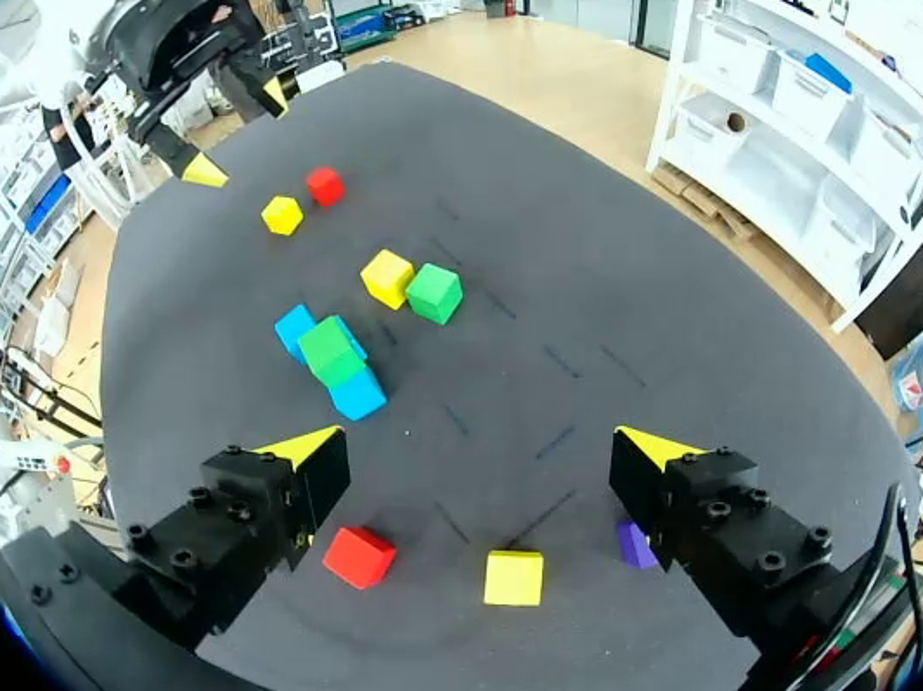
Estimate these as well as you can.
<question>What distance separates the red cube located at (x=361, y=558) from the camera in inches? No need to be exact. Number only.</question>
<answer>6</answer>
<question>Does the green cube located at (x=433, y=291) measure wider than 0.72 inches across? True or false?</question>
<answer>true</answer>
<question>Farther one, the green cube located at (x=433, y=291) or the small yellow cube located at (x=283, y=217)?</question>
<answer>small yellow cube</answer>
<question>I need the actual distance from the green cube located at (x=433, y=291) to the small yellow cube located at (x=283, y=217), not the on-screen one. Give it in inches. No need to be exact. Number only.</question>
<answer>8</answer>
